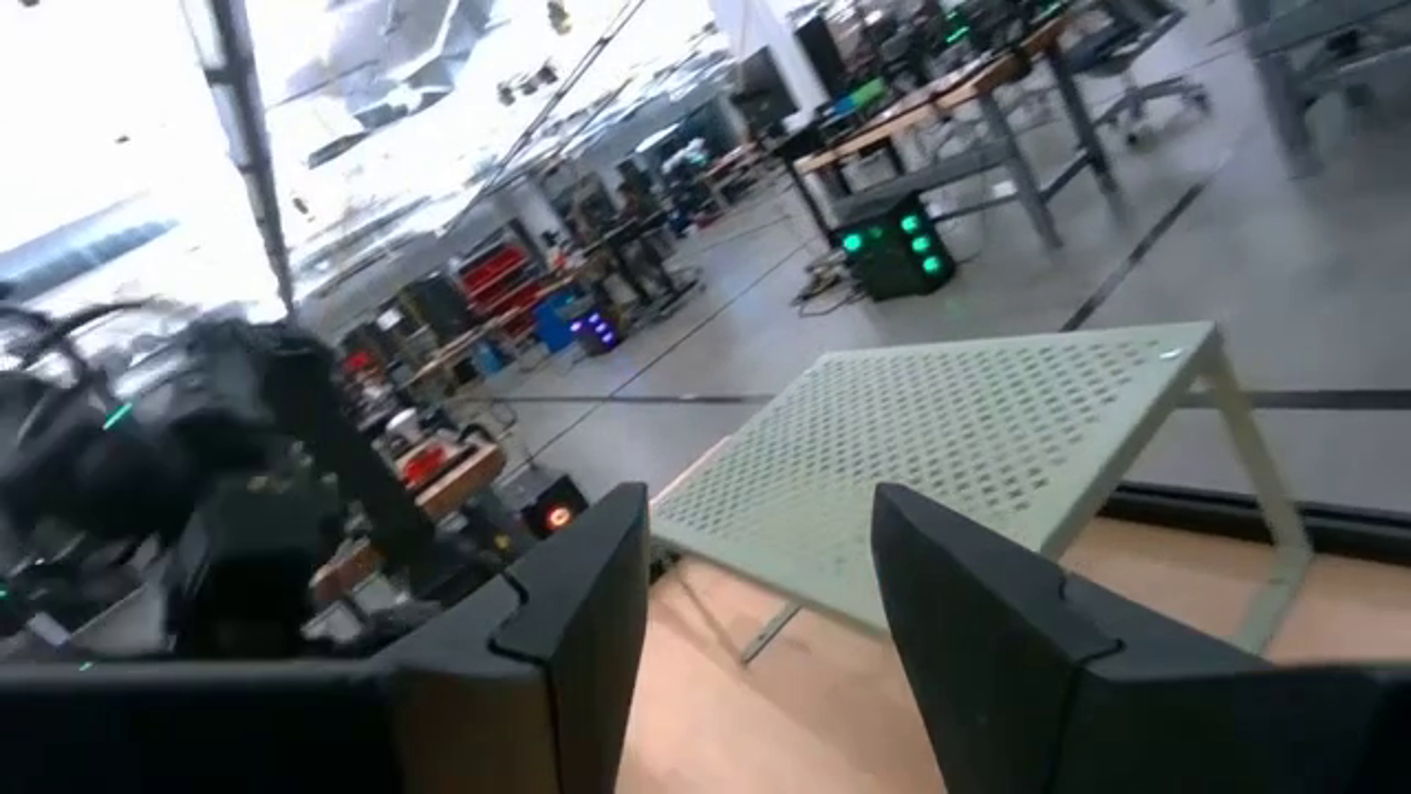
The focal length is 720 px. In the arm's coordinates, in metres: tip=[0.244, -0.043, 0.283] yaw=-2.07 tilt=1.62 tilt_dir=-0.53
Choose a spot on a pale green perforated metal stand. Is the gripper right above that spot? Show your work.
Pale green perforated metal stand: pixel (1002, 422)
Spot straight below the gripper: below the image
Gap right in the image ≈ 0.084 m
Gap up in the image ≈ 0.267 m
Image right, in the arm's axes = (cos(yaw), sin(yaw)) = (cos(-2.07), sin(-2.07)) = (-0.479, -0.878)
Image up, in the arm's axes = (-sin(yaw), cos(yaw)) = (0.878, -0.479)
Move = gap right × image right + gap up × image up = 0.084 × (-0.479, -0.878) + 0.267 × (0.878, -0.479) = (0.194, -0.202) m
Goal = tip + move = (0.244, -0.043) + (0.194, -0.202) = (0.438, -0.245) m
Length of the move = √(0.194² + (-0.202)²) = 0.280 m
Lined up (within 0.02 m)? 0.280 ≥ 0.02, so no
